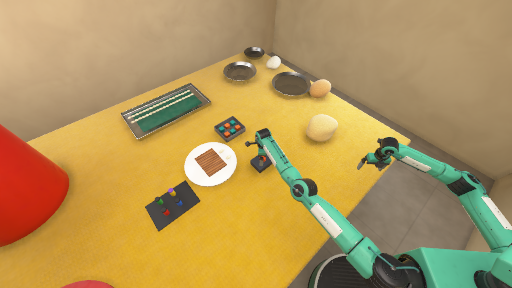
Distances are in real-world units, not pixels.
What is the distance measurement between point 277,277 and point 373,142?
1126mm

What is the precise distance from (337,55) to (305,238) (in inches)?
103.21

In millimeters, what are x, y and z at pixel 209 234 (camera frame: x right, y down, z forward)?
(-248, 482, 1067)

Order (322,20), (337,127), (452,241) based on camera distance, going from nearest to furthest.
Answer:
(337,127) → (452,241) → (322,20)

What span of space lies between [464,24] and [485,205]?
1844 millimetres

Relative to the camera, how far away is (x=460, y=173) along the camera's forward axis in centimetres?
92.8

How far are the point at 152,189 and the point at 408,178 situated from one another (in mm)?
2485

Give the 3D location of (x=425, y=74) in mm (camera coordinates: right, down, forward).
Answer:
(1834, -752, 2166)

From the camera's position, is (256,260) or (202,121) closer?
(256,260)

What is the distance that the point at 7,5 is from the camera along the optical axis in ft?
4.900

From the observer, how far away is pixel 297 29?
3083 mm

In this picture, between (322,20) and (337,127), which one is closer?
(337,127)

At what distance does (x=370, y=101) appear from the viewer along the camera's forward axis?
2.794 metres

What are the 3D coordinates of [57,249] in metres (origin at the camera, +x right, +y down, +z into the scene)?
(-1.002, 0.532, 1.010)

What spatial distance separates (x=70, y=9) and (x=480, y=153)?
4.228 m

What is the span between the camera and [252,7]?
2.887 metres

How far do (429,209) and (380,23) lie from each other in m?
2.033

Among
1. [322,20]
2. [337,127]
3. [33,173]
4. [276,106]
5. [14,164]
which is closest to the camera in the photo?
[14,164]

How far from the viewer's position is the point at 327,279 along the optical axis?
1382 mm

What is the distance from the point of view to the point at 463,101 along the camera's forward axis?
6.706 ft

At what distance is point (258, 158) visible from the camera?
1.313 metres

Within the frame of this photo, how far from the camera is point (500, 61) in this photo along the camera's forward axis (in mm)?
1724
